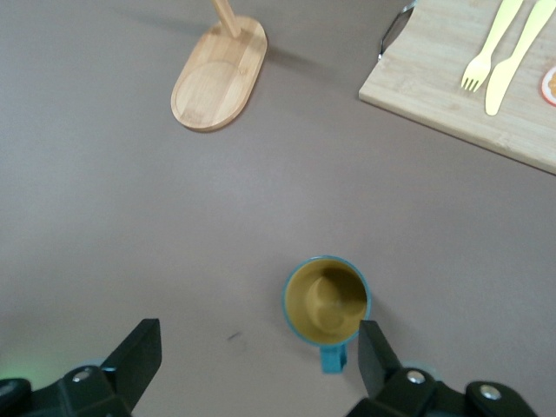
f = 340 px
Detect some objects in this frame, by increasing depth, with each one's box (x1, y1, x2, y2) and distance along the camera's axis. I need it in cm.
1. blue mug: [282, 255, 371, 374]; 39.8 cm
2. yellow knife: [486, 0, 556, 116]; 40.7 cm
3. yellow fork: [461, 0, 523, 92]; 41.6 cm
4. wooden cutting board: [360, 0, 556, 174]; 44.1 cm

